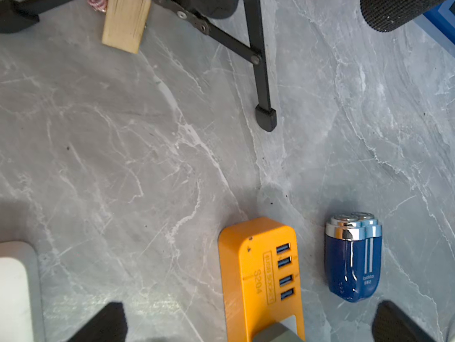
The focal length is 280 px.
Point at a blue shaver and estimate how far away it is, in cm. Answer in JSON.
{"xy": [353, 258], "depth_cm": 24.1}
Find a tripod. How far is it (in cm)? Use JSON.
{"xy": [251, 39], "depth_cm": 16.2}
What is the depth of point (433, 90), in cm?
36.8
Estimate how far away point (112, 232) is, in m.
0.172
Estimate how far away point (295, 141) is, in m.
0.248
